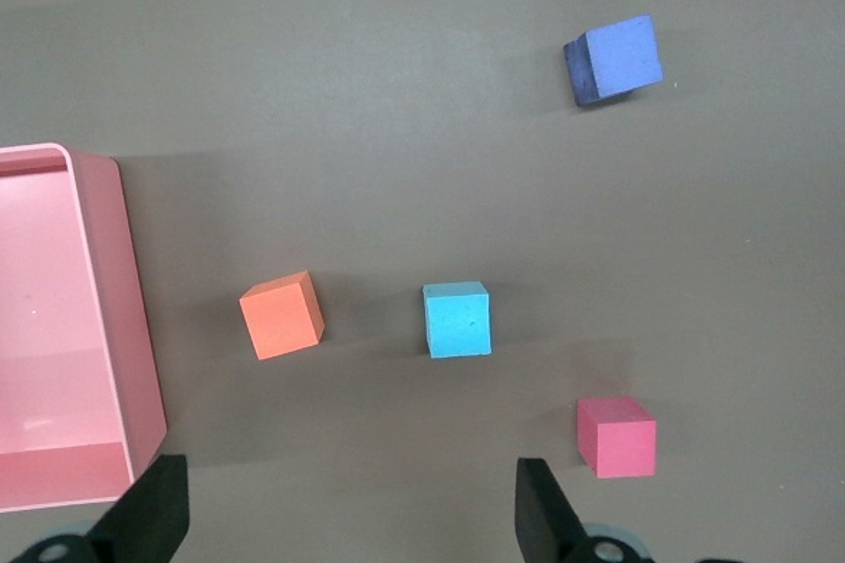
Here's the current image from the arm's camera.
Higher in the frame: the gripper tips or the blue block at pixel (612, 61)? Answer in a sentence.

The blue block at pixel (612, 61) is higher in the frame.

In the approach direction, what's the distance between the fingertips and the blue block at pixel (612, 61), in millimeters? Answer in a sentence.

The axial distance from the jaws to the blue block at pixel (612, 61) is 340 mm.

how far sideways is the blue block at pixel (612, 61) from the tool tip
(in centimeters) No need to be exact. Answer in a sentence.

For the fingers to line up with the blue block at pixel (612, 61), the hand should shift 20 cm to the right.

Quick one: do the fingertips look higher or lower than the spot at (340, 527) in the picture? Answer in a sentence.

The fingertips are higher in the picture.

